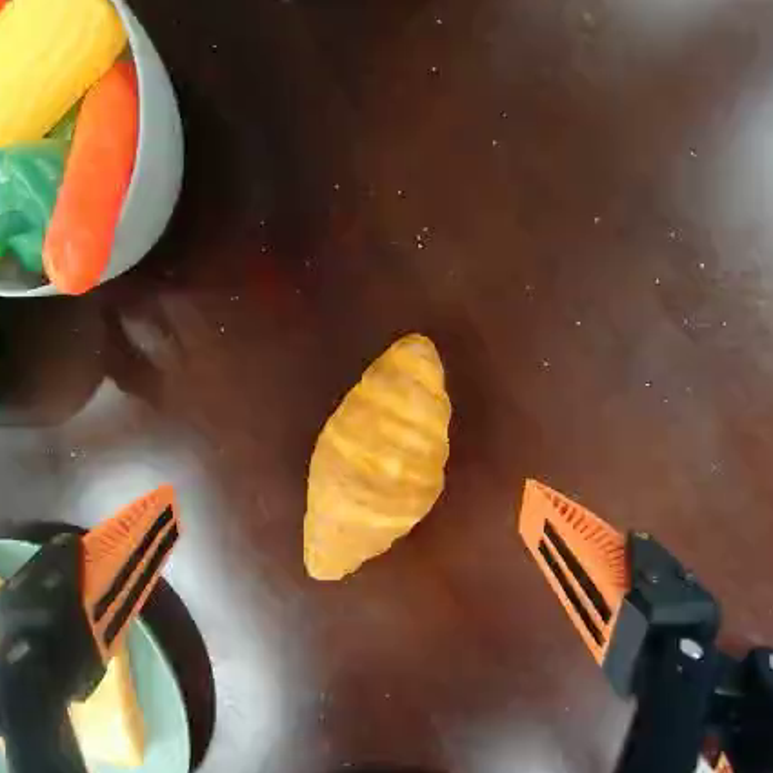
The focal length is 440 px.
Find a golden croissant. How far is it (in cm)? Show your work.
Pixel: (382, 446)
Edge pixels: (369, 557), (390, 348)
Span in the image = √((390 - 369)² + (557 - 348)²) = 210 px
Real span ≈ 10.8 cm
Depth = focal length · real span / span in the image = 440 · 10.8 / 210 = 22.6 cm
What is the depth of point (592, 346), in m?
0.218
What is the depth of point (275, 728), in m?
0.302
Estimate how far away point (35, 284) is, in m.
0.234
